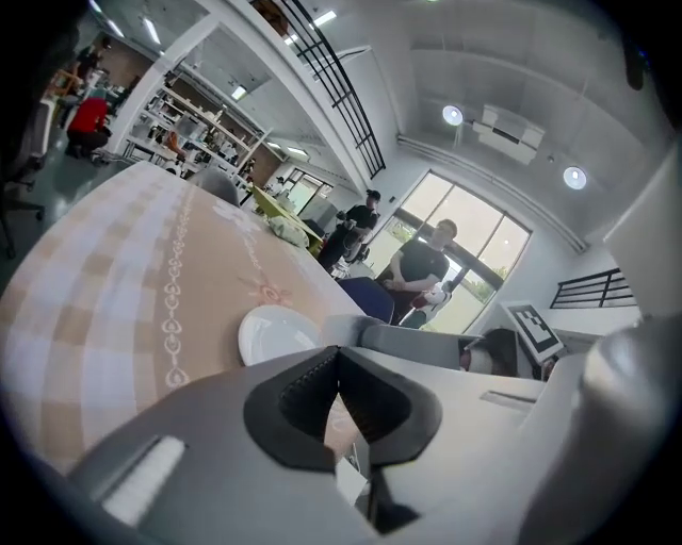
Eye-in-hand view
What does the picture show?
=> A fisheye view past a black gripper shows a table with a checked cloth and a white plate, with people in a large workshop-like room behind it.
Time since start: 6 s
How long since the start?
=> 6 seconds
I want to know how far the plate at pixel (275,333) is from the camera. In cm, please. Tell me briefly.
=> Estimated at 19.0 cm.
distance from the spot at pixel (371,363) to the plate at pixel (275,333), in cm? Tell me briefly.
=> Estimated: 15.3 cm.
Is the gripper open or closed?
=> Closed, with the fingertips touching
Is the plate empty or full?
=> Empty
